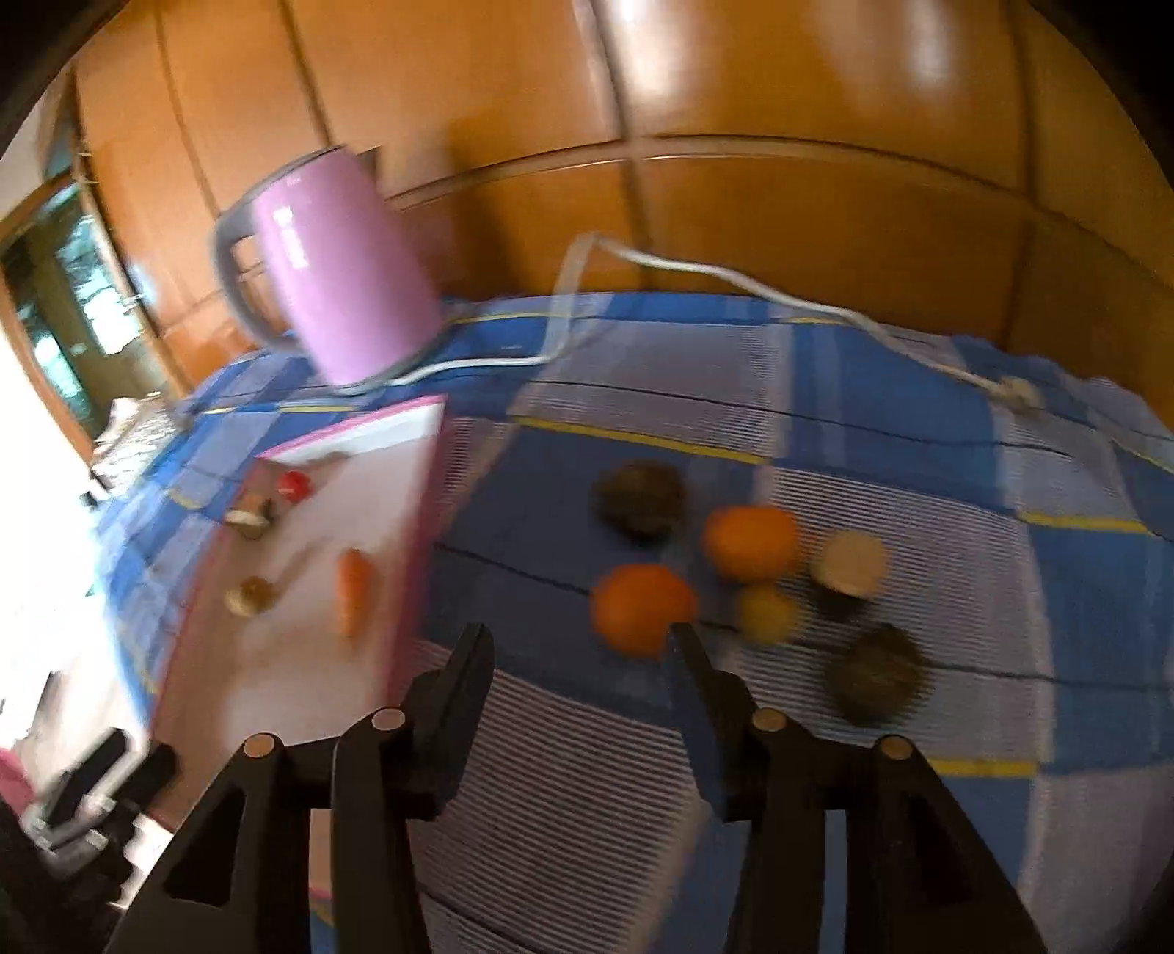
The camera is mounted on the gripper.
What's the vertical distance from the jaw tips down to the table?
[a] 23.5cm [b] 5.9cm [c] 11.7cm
b
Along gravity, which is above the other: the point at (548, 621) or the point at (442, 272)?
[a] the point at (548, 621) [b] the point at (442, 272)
b
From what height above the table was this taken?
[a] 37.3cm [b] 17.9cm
b
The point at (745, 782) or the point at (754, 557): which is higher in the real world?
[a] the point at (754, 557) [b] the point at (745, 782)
b
